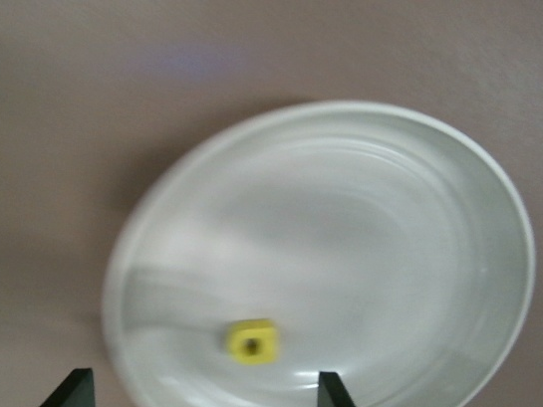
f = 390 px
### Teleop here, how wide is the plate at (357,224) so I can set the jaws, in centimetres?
19.7

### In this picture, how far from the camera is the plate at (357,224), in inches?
7.3

